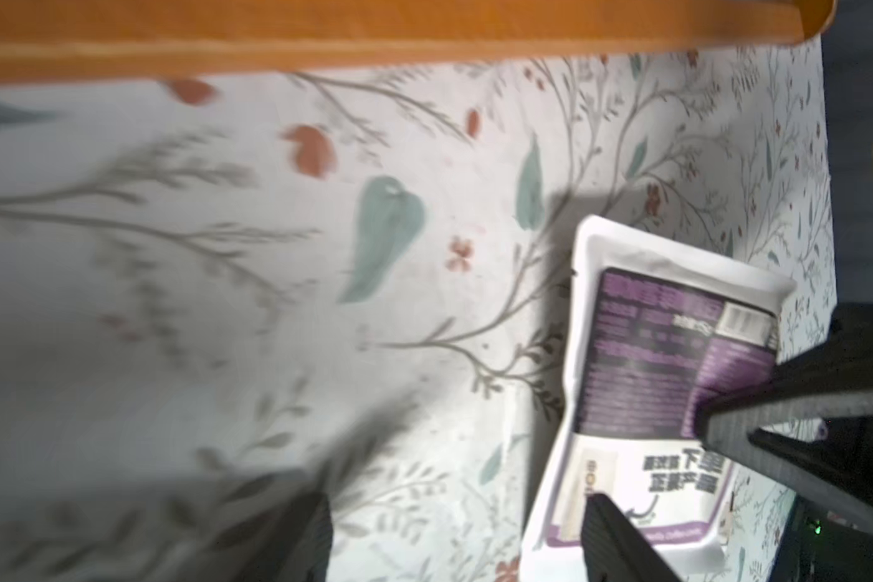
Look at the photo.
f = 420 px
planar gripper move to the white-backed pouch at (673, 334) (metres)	right by 0.080, up by 0.001
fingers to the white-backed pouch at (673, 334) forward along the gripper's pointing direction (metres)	0.065
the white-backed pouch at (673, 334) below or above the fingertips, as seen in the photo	above
